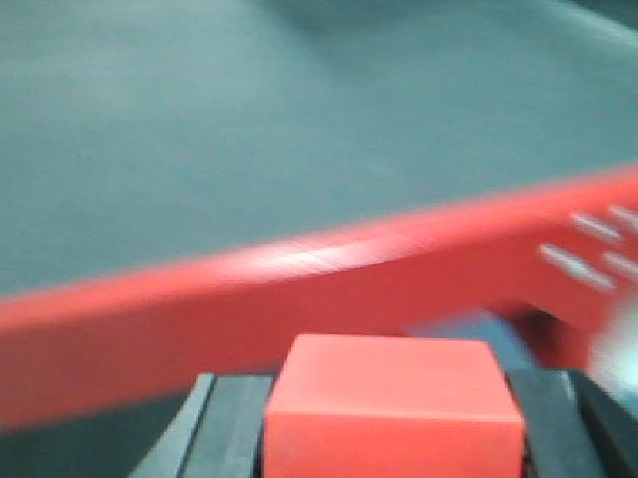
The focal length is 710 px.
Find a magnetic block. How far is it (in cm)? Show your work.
Pixel: (396, 435)
Edge pixels: (264, 464), (521, 464)
Span in the image = 521 − 264 = 257 px
Physical span ≈ 3.3 cm
Depth = focal length × physical span / span in the image = 710 × 3.3 / 257 = 9.1 cm
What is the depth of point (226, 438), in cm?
9.2
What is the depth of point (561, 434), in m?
0.094
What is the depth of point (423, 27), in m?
0.908
